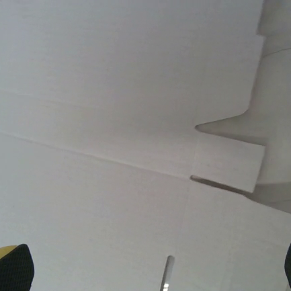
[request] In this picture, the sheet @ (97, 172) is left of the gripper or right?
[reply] left
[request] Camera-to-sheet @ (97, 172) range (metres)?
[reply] 0.162
